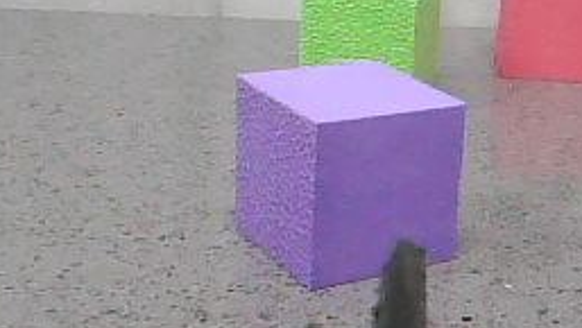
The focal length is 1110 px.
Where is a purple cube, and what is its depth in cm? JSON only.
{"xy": [349, 148], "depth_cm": 35.9}
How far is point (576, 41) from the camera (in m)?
0.632
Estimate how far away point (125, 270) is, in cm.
37.8
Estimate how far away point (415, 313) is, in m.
0.117
